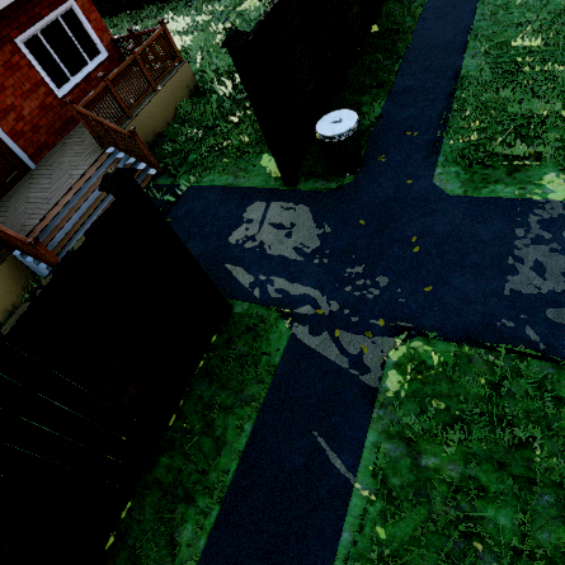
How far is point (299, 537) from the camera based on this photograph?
3981 mm

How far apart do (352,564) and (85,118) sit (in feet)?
27.8

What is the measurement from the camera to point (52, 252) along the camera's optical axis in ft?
24.1

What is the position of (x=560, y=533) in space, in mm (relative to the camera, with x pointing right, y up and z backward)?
(2240, -2010, -3475)

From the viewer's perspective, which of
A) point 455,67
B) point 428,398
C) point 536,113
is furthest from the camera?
point 455,67

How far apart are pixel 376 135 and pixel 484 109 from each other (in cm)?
176

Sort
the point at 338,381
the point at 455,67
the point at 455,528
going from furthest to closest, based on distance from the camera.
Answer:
the point at 455,67 → the point at 338,381 → the point at 455,528

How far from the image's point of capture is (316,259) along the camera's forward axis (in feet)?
19.4

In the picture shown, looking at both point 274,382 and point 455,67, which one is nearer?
point 274,382

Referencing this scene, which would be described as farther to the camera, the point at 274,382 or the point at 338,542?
the point at 274,382

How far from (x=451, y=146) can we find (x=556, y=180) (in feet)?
5.08

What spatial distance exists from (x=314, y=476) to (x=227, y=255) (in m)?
3.45

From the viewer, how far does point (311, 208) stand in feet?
21.4

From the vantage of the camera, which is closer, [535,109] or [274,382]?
[274,382]

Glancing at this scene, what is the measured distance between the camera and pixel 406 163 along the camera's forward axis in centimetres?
648

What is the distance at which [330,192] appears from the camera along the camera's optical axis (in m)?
6.64

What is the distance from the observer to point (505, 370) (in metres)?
4.28

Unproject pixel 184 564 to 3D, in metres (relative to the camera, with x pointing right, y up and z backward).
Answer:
(-0.96, -2.74, -4.17)

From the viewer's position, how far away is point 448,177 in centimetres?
604

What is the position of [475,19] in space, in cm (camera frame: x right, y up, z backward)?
(414, 565, -842)

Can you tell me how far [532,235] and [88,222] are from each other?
291 inches

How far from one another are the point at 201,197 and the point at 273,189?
1.47 m

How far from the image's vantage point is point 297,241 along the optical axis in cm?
620
